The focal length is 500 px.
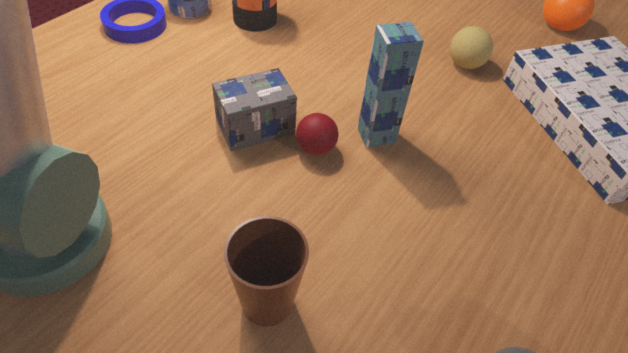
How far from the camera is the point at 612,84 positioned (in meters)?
0.724

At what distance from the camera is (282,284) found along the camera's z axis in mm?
431

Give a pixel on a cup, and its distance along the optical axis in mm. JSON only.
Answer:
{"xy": [266, 264], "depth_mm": 524}

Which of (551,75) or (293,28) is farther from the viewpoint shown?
(293,28)

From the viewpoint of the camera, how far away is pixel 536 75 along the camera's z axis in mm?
730

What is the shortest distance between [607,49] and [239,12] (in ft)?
1.940

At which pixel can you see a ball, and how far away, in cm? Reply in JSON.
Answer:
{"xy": [317, 134], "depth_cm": 63.2}

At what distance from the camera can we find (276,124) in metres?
0.666

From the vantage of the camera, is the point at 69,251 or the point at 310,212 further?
the point at 310,212

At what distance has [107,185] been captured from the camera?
0.619 metres

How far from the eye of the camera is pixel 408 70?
597 mm

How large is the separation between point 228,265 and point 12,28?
0.836 feet

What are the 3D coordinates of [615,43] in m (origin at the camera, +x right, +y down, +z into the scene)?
(0.480, -0.213, 0.794)

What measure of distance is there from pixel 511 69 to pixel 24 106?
670mm

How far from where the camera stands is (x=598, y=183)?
658mm

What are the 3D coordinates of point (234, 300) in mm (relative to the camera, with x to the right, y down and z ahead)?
(-85, 133, 531)

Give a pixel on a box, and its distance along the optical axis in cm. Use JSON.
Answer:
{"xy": [254, 108], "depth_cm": 62.8}

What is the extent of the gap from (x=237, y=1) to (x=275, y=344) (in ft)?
1.841

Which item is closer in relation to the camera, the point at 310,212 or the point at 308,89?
the point at 310,212

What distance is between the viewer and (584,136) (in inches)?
26.16
